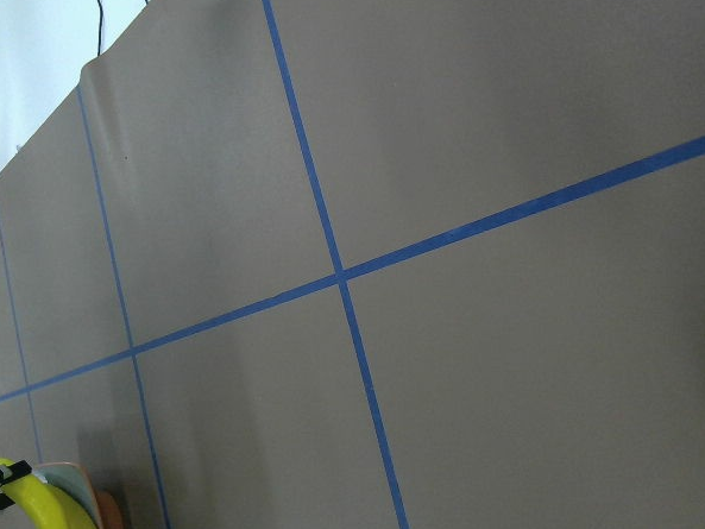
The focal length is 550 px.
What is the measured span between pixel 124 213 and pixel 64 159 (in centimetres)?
19.4

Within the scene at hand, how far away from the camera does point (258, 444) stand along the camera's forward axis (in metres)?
0.601

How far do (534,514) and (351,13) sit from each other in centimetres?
43.0

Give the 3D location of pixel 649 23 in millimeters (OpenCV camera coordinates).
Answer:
(182, -148, 331)

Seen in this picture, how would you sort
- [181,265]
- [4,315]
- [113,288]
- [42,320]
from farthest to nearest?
[4,315], [42,320], [113,288], [181,265]

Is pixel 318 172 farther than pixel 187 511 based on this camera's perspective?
No

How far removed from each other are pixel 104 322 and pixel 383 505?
51.7 centimetres

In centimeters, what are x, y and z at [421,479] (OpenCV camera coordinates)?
(5.8, 18.2, 46.5)

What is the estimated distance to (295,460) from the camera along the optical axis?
1.854ft

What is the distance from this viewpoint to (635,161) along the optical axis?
1.125 ft

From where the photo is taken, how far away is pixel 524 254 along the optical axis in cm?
39.3

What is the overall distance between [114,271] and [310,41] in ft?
1.491

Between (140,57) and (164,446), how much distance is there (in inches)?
19.75

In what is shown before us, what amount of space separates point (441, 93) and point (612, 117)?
0.427ft

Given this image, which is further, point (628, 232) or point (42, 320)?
point (42, 320)

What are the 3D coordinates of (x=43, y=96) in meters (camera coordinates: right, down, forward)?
(-0.644, -0.349, 1.141)

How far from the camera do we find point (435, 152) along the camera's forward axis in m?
0.433

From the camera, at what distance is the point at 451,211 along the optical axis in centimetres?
42.8

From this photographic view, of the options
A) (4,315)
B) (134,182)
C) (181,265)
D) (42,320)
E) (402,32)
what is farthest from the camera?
(4,315)

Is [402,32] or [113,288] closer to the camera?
[402,32]

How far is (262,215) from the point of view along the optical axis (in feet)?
1.868

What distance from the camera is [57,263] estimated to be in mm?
893

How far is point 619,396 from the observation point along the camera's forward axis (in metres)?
0.359
